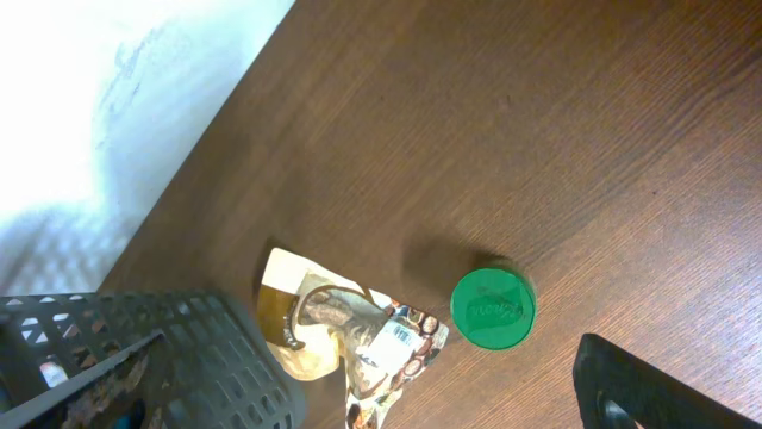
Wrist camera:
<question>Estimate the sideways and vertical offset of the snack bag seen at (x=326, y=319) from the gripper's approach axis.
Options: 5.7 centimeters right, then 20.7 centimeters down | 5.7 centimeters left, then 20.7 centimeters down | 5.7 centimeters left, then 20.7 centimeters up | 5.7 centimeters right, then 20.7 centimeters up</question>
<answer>5.7 centimeters left, then 20.7 centimeters down</answer>
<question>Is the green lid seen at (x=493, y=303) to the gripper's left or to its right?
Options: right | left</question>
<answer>right</answer>
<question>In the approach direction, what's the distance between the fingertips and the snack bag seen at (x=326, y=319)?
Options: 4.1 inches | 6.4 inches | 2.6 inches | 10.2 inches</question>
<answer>10.2 inches</answer>
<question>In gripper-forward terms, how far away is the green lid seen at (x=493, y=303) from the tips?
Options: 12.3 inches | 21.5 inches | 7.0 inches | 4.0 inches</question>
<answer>7.0 inches</answer>
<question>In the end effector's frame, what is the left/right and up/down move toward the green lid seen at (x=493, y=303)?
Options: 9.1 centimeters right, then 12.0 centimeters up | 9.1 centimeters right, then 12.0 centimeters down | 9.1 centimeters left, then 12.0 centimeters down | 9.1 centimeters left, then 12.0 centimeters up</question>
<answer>9.1 centimeters right, then 12.0 centimeters down</answer>
